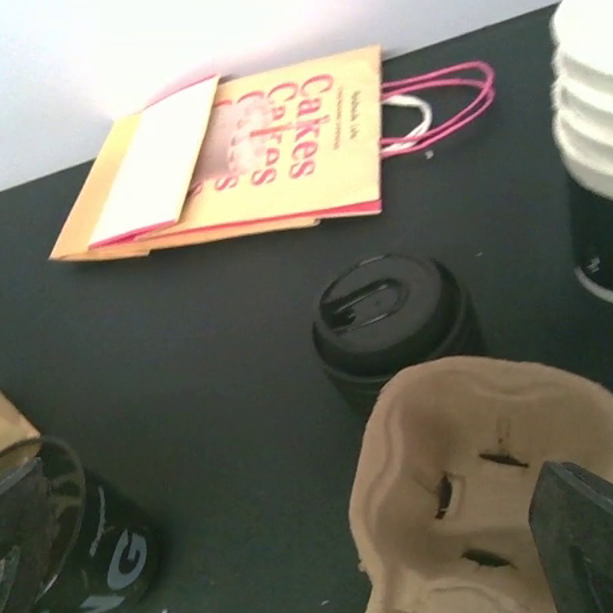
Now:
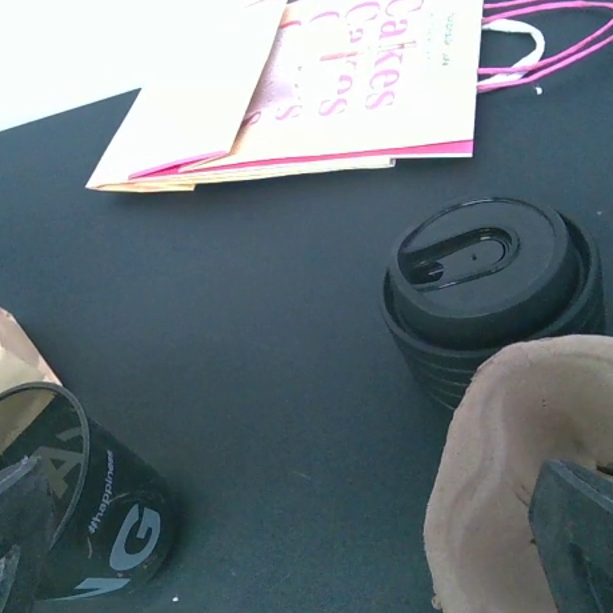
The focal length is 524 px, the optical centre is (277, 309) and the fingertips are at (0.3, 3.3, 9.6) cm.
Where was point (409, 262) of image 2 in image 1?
[329, 310]
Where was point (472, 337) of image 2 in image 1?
[380, 366]
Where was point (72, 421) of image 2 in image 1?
[62, 468]
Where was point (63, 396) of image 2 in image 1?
[53, 445]
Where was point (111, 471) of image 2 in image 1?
[103, 504]
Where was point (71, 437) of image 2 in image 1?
[62, 483]
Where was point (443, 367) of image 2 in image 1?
[362, 391]
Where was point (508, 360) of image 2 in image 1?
[401, 381]
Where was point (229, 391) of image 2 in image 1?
[195, 430]
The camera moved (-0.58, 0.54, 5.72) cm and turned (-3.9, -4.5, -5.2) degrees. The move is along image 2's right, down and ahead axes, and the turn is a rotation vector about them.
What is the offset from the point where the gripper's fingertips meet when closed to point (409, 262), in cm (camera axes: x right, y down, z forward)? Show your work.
Same point in image 1: (329, 310)
Lens distortion: small
With the camera's turn undone = (329, 310) rotated by (3.9, 4.5, 5.2) degrees = (372, 281)
Parallax in x = 372 - 409 = -37 px
Pixels from centre = 372 - 277 = 95 px
Depth = (focal length * move right - pixels from centre * move ahead) / parallax = (524 * (-0.58) - 95 * 5.72) / (-37) = (-303.92 - 543.4) / (-37) = -847.32 / (-37) = 22.9 cm
Right of the camera = (x - centre x) * depth / focal length = (409 - 277) * 22.9 / 524 = 5.8 cm
Down from the camera = (y - centre y) * depth / focal length = (262 - 309) * 22.9 / 524 = -2.1 cm
From the fingertips = (right, down, depth) - fingertips = (5.8, -2.1, 22.9) - (0.3, 3.3, 9.6) = (5.5, -5.4, 13.3) cm
Would closing now pinch that exact spot? no
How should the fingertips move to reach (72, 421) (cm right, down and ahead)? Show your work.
Same point in image 1: (62, 468)
Lens distortion: small
With the camera's turn undone = (62, 468) rotated by (3.9, 4.5, 5.2) degrees = (101, 409)
Parallax in x = 101 - 72 = 29 px
Pixels from centre = 101 - 277 = -176 px
Depth = (focal length * move right - pixels from centre * move ahead) / parallax = (524 * (-0.58) - (-176) * 5.72) / 29 = (-303.92 - (-1006.72)) / 29 = 702.8 / 29 = 24.2 cm
Right of the camera = (x - centre x) * depth / focal length = (72 - 277) * 24.2 / 524 = -9.5 cm
Down from the camera = (y - centre y) * depth / focal length = (421 - 309) * 24.2 / 524 = 5.2 cm
From the fingertips = (right, down, depth) - fingertips = (-9.5, 5.2, 24.2) - (0.3, 3.3, 9.6) = (-9.8, 1.9, 14.6) cm
Would closing now pinch that exact spot? no
